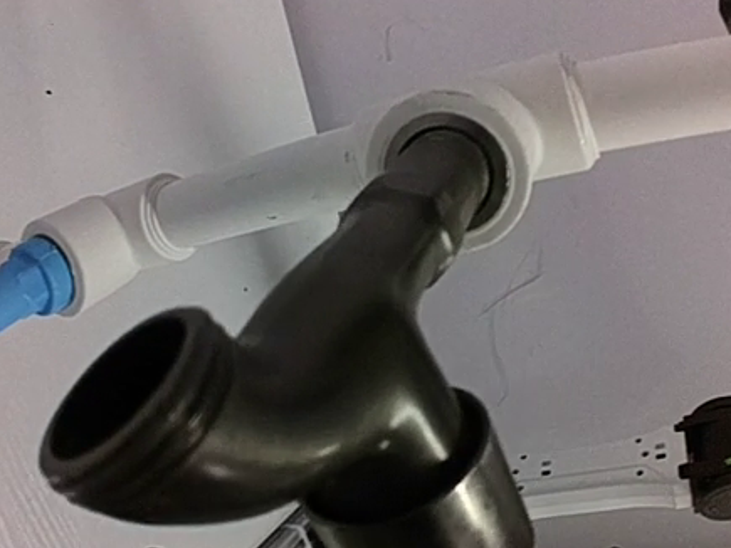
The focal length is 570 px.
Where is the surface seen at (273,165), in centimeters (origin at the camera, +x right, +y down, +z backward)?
(-2.9, -3.3, -17.3)

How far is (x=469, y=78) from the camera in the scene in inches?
5.21

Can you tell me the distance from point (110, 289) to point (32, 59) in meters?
0.264

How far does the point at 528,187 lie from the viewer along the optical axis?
0.116 meters

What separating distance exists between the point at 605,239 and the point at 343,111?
1.159 feet

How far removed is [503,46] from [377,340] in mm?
624

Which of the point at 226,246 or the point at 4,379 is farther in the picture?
the point at 226,246

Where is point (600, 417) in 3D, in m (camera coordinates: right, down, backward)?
(0.287, 0.175, -0.644)

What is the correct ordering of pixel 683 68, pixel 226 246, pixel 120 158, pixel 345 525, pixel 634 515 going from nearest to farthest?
pixel 345 525, pixel 683 68, pixel 120 158, pixel 226 246, pixel 634 515

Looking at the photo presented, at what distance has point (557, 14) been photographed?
1.869 ft

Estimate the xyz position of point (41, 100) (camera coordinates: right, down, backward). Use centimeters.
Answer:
(-23.1, -12.4, -35.0)

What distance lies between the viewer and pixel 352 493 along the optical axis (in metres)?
0.061

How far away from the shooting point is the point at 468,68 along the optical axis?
0.626 meters

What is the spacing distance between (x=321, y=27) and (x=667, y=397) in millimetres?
627

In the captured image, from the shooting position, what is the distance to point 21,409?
11.77 inches

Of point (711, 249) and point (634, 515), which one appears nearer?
point (711, 249)

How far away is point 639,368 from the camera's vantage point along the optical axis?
0.612 meters

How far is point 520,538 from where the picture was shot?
7.1 cm

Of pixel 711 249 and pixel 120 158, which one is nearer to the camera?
pixel 120 158

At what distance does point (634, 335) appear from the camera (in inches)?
23.94

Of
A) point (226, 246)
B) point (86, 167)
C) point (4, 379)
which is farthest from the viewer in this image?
point (226, 246)

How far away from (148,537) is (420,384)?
378 mm
